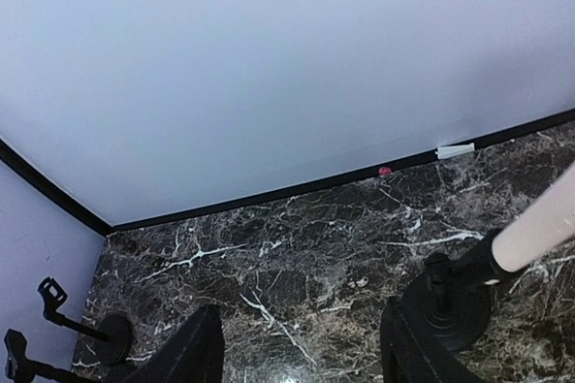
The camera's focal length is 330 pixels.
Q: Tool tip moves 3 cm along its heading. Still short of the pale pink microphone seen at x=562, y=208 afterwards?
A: yes
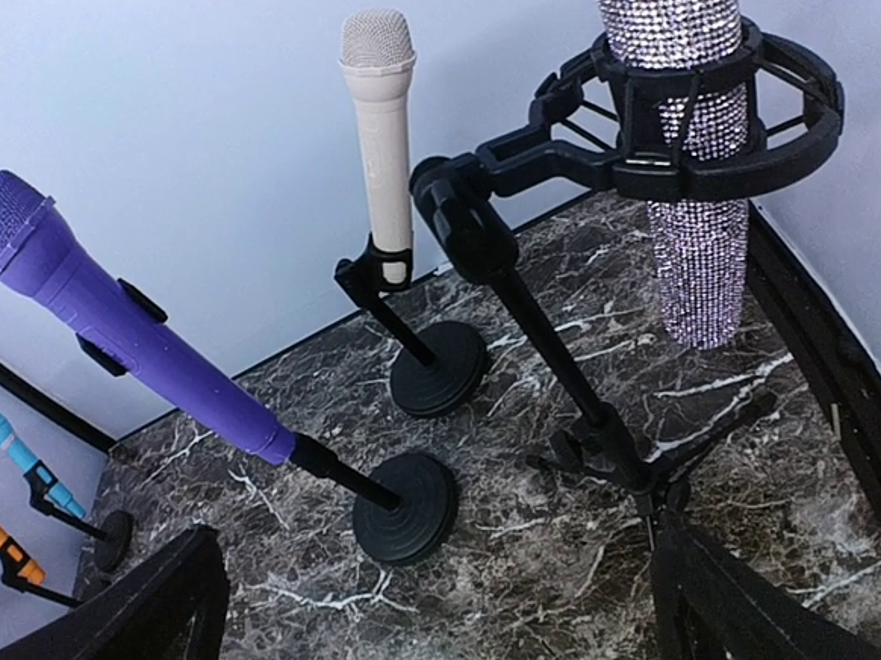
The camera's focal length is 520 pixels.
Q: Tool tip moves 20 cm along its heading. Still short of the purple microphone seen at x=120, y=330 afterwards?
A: no
